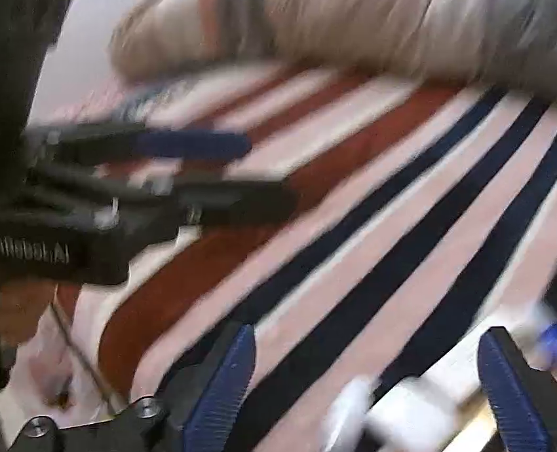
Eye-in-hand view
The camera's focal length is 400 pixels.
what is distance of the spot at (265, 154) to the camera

The z-distance from the camera to the spot at (265, 154) is 20.7 inches.

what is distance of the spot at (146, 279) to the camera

The z-distance from the camera to the spot at (146, 279) is 15.7 inches.

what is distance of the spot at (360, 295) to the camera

The z-distance from the camera to the spot at (360, 295) is 12.7 inches.

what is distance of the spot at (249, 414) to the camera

The z-distance from the camera to the spot at (249, 414) is 10.5 inches.

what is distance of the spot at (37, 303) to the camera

The z-distance from the camera to the spot at (37, 303) is 6.7 inches.

